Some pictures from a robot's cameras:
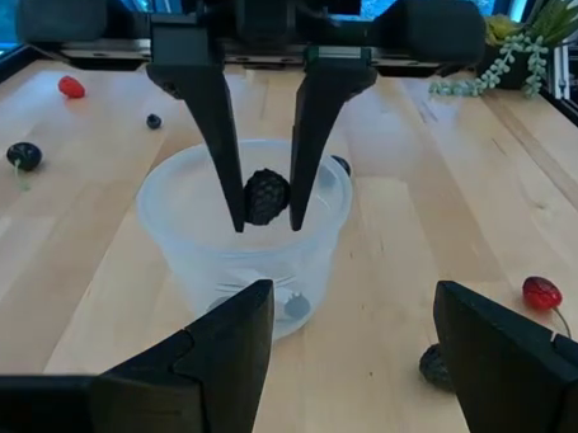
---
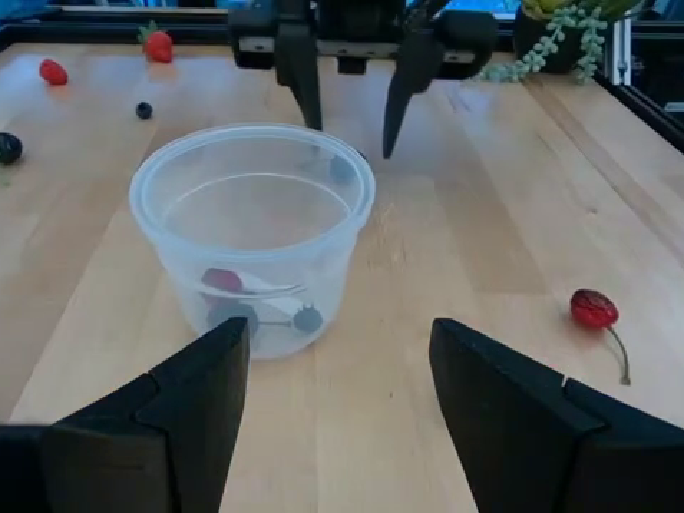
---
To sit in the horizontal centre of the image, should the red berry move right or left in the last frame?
Left
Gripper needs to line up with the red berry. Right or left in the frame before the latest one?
Right
